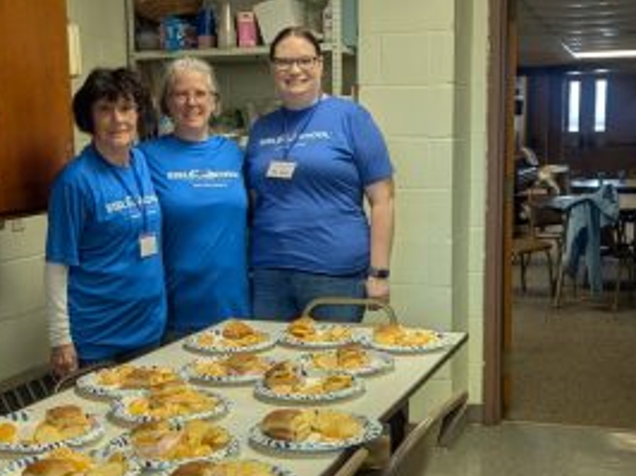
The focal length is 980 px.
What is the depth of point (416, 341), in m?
2.84
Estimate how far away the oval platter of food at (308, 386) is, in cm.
237.9
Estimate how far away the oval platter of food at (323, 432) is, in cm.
204.7
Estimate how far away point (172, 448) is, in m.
1.99
